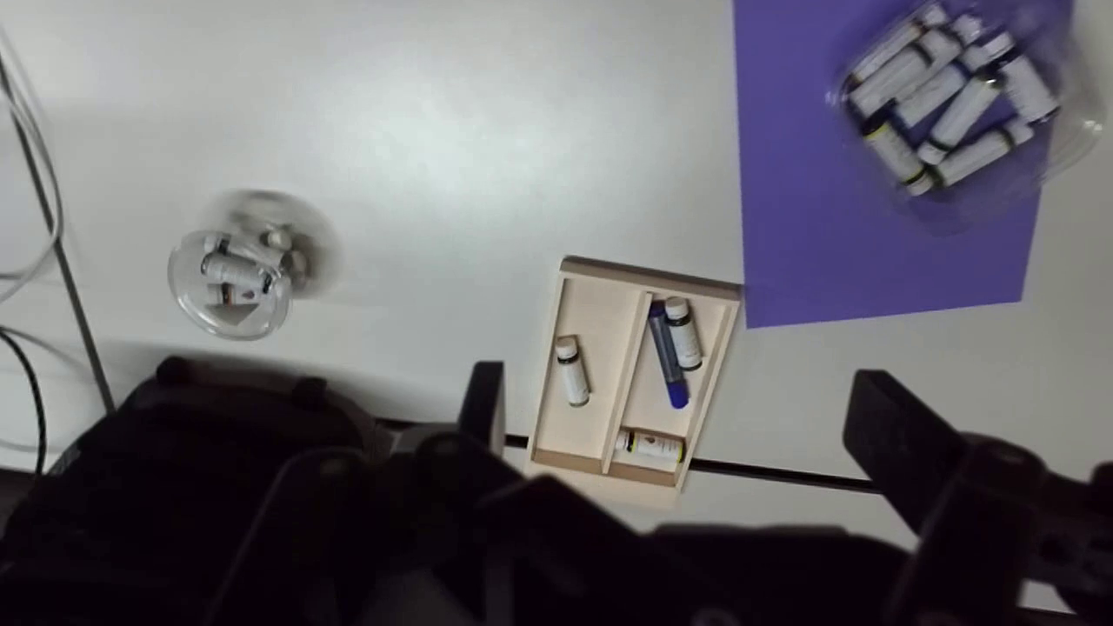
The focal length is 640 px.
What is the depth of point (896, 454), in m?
0.14
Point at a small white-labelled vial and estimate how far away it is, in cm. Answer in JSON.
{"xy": [577, 394], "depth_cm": 69.5}
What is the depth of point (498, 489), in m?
0.10
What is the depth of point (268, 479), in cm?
65.5
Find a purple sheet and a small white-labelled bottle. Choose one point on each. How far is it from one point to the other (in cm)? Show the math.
Purple sheet: pixel (848, 262), depth: about 61.8 cm
Small white-labelled bottle: pixel (682, 327), depth: about 64.4 cm
Gap across the image: about 16.8 cm
Depth gap = 64.4 - 61.8 = 2.6 cm
Distance = sqrt(gap across the image^2 + depth gap^2) = sqrt(16.8^2 + 2.6^2) = 17.0 cm
